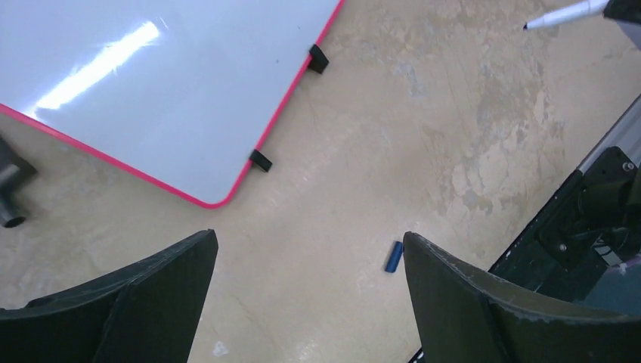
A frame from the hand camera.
Prompt: how far apart pixel (399, 135) and pixel (72, 106)
I need it in cm.
Response: 35.7 cm

Prompt: Pixel (84, 327) vs pixel (396, 218): is the first one farther from the camera?
Response: no

Prompt: how far away is pixel (498, 138) from pixel (508, 213)
I need it in cm.
Response: 10.8 cm

Prompt: Which is nearest the camera out of pixel (508, 213) and pixel (114, 104)?
Response: pixel (114, 104)

